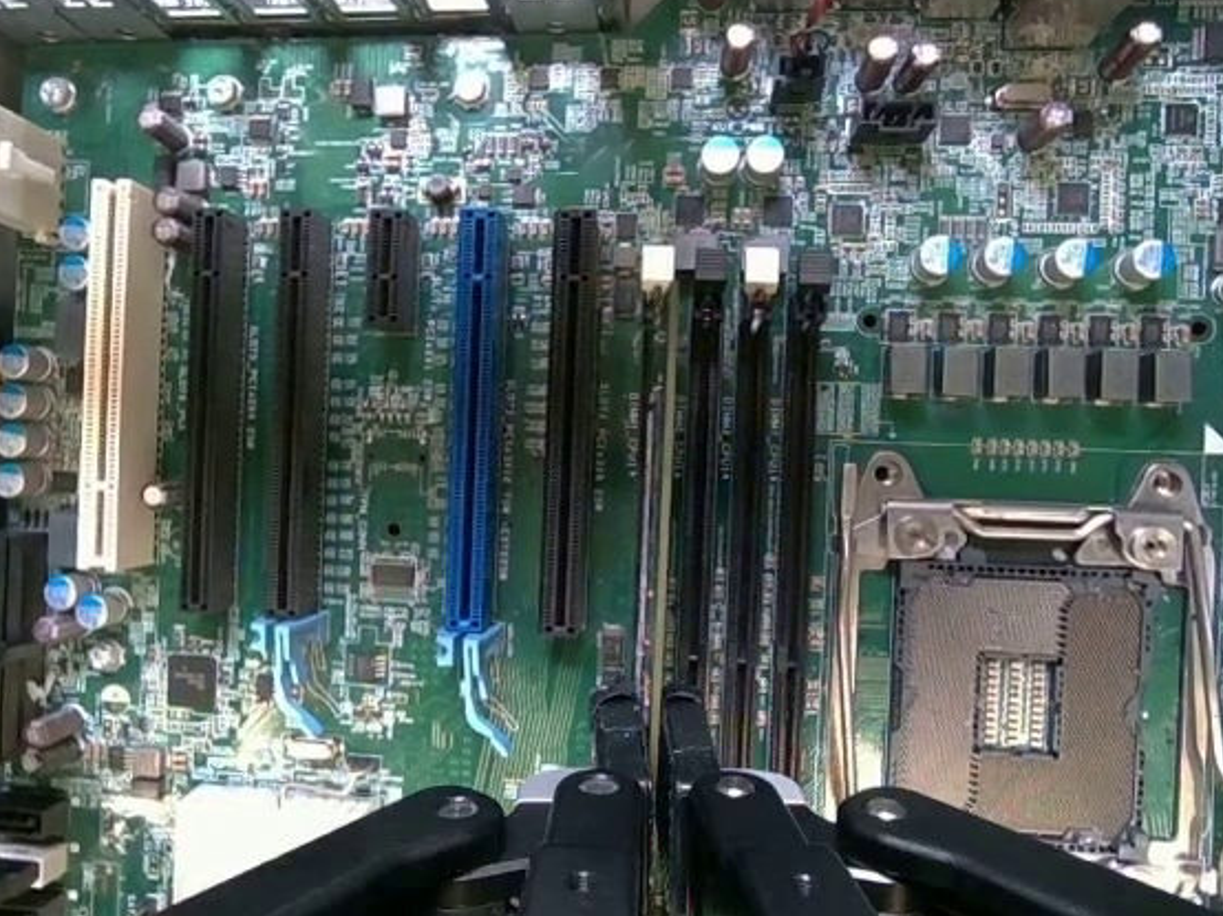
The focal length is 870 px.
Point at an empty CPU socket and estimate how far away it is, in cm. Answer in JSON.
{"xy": [1023, 683], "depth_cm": 17.9}
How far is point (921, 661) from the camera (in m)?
0.181
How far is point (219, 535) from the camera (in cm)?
19.5
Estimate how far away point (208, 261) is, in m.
0.192
